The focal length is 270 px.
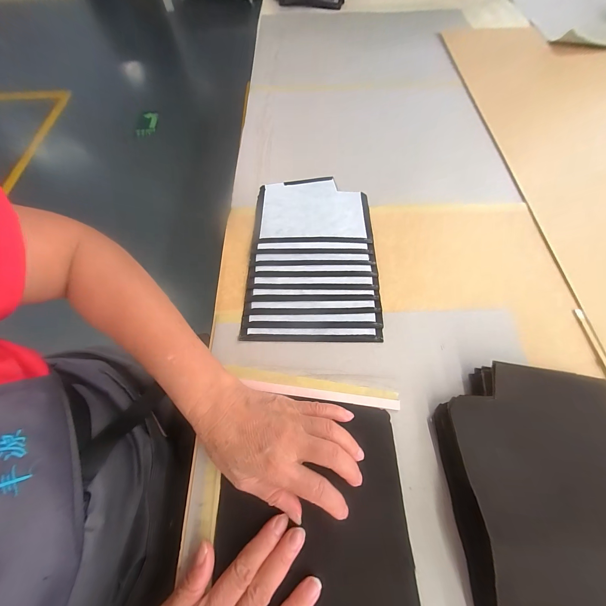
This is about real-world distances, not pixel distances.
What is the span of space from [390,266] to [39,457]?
1.264ft

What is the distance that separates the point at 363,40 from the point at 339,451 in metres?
0.906

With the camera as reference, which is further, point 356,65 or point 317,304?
point 356,65

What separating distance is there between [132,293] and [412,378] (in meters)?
0.307

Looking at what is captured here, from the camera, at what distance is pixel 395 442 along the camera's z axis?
10.77 inches

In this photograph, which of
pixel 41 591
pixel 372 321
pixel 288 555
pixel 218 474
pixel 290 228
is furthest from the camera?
pixel 290 228

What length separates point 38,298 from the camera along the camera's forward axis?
9.86 inches

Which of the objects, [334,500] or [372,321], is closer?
[334,500]

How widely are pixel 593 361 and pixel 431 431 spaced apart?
21.7 cm

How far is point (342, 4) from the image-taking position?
708 mm

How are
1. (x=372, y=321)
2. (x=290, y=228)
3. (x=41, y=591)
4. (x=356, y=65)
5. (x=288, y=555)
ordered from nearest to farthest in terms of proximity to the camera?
1. (x=41, y=591)
2. (x=288, y=555)
3. (x=372, y=321)
4. (x=290, y=228)
5. (x=356, y=65)

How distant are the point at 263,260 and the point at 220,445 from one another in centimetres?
22.8

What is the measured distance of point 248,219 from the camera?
0.413 metres

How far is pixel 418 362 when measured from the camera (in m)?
0.313

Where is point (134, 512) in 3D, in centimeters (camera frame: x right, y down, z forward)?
(-17.8, 22.1, 28.3)

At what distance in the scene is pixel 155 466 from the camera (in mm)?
322

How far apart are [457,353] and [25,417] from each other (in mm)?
397

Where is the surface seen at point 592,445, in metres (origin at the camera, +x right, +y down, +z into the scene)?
(0.265, 0.131, 0.246)

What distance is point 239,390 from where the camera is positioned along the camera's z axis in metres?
0.263

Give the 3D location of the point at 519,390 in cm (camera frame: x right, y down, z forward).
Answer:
(21.7, 8.8, 27.0)

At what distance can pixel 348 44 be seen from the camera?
684 millimetres

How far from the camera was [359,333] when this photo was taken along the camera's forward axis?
327mm
